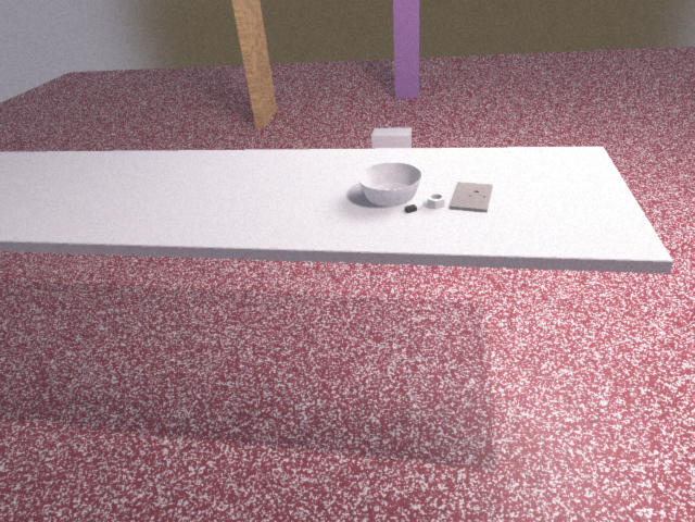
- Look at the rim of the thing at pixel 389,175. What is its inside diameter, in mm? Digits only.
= 145
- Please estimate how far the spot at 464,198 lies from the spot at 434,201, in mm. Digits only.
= 75
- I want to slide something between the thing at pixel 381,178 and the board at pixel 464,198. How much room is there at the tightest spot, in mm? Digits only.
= 80
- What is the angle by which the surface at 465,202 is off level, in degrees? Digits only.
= 2
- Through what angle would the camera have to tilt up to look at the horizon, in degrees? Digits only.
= 35
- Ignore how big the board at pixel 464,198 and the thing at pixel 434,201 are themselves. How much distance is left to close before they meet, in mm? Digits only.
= 11
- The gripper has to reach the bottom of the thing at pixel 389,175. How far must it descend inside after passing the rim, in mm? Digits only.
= 47
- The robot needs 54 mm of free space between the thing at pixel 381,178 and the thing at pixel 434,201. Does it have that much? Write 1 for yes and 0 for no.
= 0
